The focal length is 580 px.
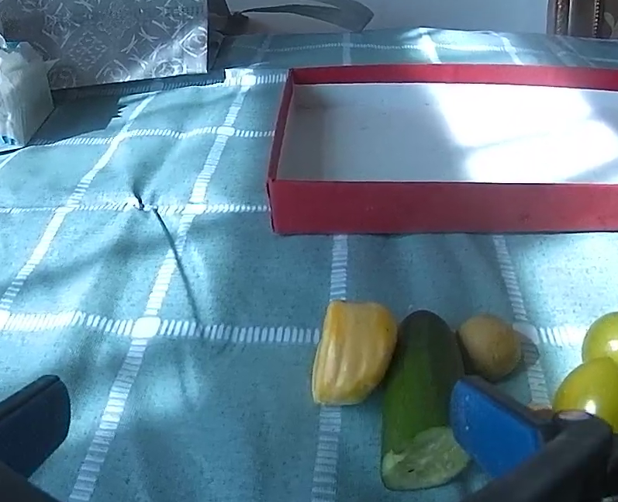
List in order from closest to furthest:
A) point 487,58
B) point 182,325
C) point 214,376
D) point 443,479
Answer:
point 443,479
point 214,376
point 182,325
point 487,58

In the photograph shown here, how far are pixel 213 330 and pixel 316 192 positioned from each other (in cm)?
9.0

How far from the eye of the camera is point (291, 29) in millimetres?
682

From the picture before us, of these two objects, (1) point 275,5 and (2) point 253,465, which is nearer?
(2) point 253,465

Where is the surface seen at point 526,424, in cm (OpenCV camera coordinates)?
(4.3, 3.4, 10.5)

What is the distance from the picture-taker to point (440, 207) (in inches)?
11.87

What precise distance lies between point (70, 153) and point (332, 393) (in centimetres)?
31.8

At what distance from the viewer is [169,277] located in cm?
29.5

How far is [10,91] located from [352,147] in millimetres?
276

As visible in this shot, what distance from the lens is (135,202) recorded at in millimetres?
354

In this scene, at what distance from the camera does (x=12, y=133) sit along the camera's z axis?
42.5 centimetres

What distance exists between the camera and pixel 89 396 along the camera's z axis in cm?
23.2

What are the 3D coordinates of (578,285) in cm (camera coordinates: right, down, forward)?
(14.0, 1.8, 27.7)

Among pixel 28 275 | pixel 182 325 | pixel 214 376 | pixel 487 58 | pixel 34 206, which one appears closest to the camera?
pixel 214 376

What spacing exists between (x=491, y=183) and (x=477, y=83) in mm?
193

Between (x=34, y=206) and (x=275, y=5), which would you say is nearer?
(x=34, y=206)

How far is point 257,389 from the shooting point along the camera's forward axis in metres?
0.234

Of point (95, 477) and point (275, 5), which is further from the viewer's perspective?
point (275, 5)

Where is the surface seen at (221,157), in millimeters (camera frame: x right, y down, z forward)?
(-61, -65, 398)

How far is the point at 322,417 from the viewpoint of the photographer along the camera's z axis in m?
0.222

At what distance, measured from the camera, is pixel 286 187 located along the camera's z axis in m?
0.299

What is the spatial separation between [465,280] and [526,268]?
3.7cm

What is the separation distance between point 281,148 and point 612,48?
19.38 inches
